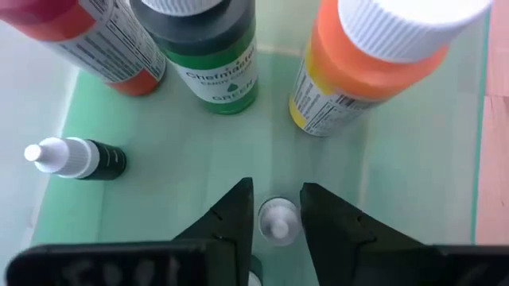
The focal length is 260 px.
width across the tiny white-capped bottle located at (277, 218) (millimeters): 15
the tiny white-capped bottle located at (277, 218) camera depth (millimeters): 92
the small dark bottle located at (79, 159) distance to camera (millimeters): 106
